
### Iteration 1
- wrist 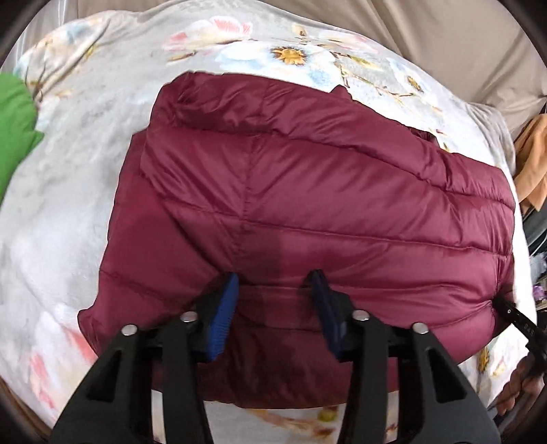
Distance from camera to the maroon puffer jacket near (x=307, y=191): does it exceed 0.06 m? Yes.

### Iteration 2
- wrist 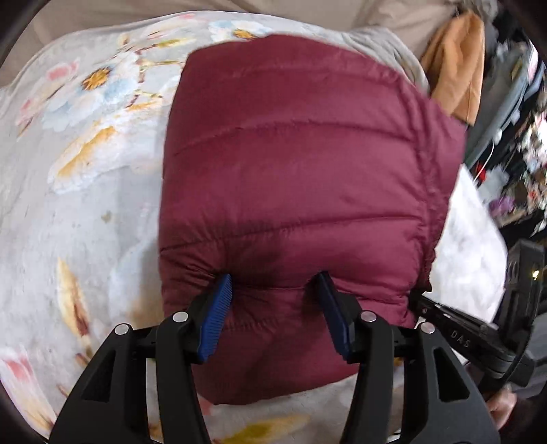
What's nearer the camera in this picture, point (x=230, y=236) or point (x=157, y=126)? That would be point (x=230, y=236).
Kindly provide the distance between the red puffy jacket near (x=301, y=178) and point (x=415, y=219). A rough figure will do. Looks like 0.08 m.

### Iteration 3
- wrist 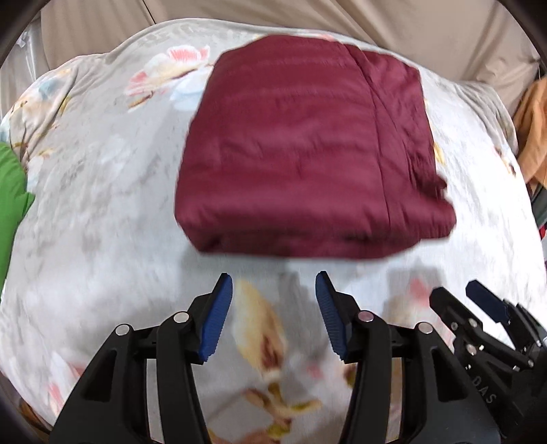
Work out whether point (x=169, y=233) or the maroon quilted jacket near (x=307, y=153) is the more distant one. Point (x=169, y=233).
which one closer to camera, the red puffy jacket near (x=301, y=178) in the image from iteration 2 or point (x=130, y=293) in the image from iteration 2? Closer: the red puffy jacket near (x=301, y=178) in the image from iteration 2
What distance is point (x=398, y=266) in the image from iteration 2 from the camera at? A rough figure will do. That's 0.11 m.
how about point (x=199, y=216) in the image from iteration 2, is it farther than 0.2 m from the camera No.
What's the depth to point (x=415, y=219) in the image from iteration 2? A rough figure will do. The camera is 0.12 m from point (x=415, y=219) in the image from iteration 2.
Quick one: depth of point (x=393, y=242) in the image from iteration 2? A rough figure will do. I'd say 0.11 m.
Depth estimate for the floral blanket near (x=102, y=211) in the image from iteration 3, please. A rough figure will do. The camera is 0.19 m from the floral blanket near (x=102, y=211) in the image from iteration 3.
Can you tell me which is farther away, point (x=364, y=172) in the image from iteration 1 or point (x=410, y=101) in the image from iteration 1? I'd go with point (x=410, y=101) in the image from iteration 1.
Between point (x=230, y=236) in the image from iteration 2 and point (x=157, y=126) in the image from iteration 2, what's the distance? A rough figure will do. Roughly 0.21 m in a straight line.
